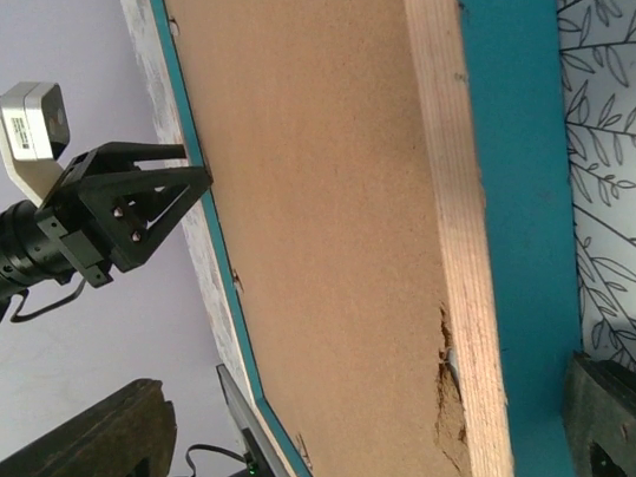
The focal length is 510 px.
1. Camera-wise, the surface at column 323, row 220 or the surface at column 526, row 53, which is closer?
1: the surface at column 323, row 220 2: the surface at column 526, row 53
2: the surface at column 526, row 53
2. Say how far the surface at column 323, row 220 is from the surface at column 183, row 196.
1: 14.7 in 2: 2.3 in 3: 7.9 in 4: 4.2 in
3: 7.9 in
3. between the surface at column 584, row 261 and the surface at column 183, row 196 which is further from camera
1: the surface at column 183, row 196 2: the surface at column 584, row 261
1: the surface at column 183, row 196
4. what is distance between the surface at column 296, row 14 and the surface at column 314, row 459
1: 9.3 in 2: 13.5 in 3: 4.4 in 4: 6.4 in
1: 9.3 in
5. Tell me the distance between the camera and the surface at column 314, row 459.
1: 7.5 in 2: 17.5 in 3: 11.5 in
3: 11.5 in
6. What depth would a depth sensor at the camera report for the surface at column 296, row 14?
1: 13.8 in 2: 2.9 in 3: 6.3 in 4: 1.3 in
3: 6.3 in
